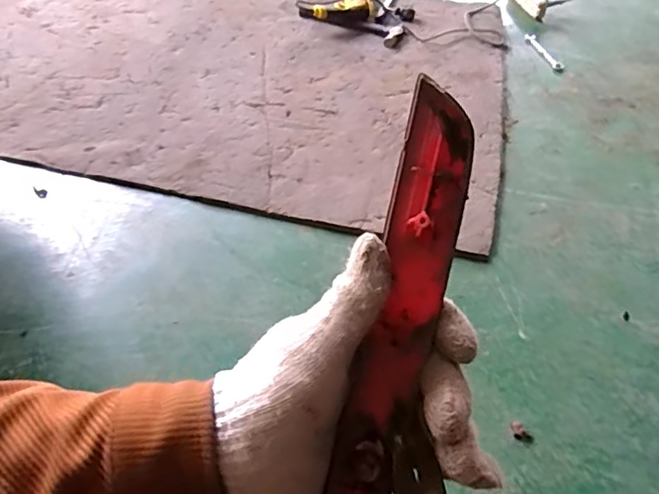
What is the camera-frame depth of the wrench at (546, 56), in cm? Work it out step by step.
Edge pixels: (525, 34), (563, 73)
Actual size across the line of sight ~ 15.4 cm
Size in the image = sqrt((563 - 525)**2 + (73 - 34)**2) = 54 px
Focal length ~ 540 px
Depth = focal length * actual size / size in the image = 540 * 15.4 / 54 = 154.0 cm
